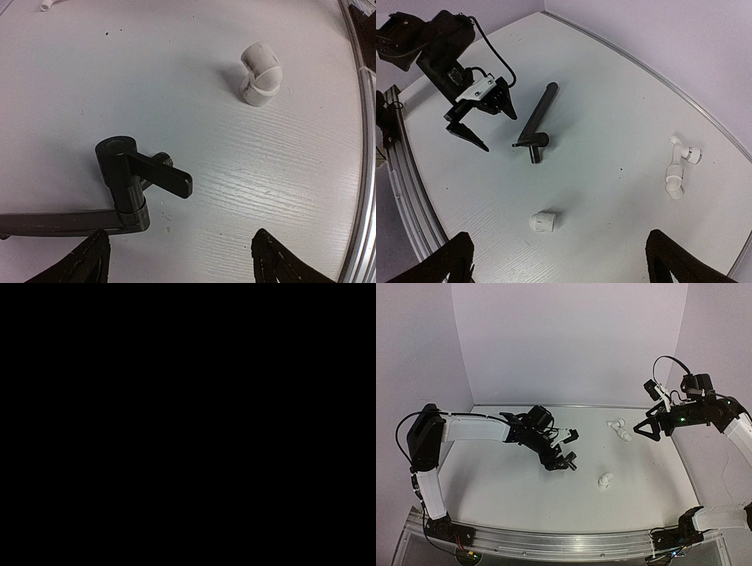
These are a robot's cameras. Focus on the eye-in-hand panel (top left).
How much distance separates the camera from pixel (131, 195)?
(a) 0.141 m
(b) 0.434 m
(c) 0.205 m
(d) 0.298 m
a
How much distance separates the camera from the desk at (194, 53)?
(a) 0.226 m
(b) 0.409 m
a
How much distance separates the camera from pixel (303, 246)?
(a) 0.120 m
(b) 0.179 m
b
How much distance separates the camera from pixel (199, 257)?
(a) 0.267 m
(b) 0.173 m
b
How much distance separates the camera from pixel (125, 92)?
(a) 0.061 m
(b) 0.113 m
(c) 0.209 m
c
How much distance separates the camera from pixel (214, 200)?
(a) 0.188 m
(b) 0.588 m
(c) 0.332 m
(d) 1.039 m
a
